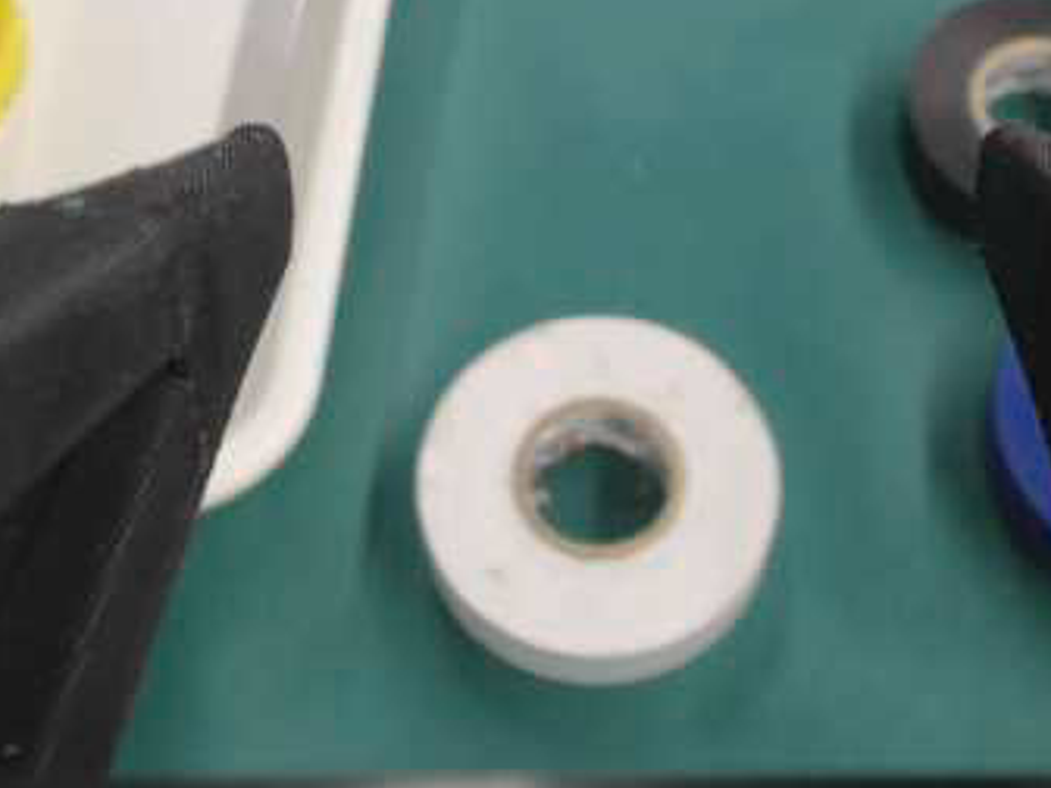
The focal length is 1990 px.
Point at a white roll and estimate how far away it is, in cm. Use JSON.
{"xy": [577, 611], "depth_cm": 40.2}
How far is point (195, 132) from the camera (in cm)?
47.9
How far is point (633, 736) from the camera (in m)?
0.405
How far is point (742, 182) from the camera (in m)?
0.478
